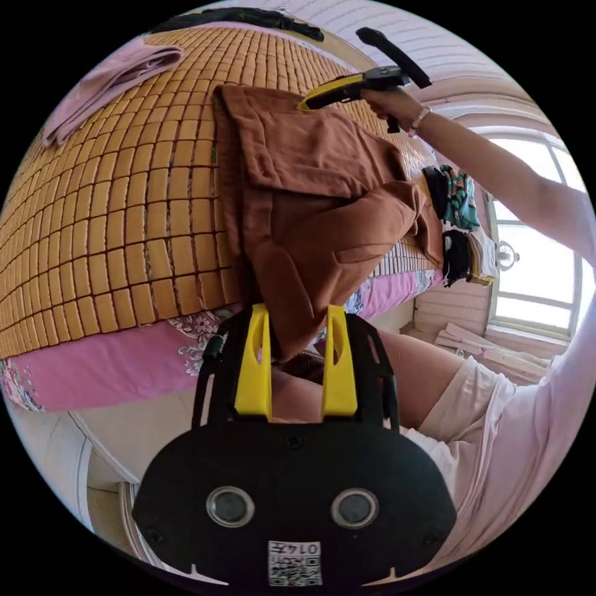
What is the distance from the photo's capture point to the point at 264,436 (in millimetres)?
47

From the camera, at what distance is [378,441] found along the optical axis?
1.75 inches

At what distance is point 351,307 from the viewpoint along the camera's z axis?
13.82 inches

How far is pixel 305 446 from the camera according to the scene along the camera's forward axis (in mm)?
45
